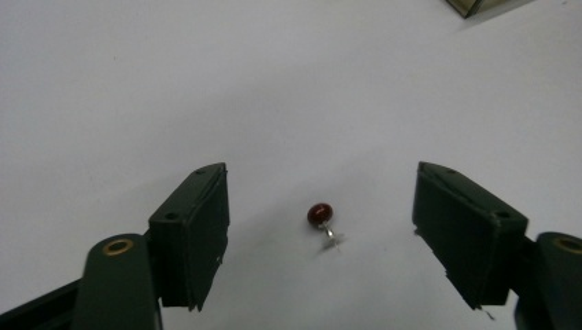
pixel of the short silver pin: (319, 212)
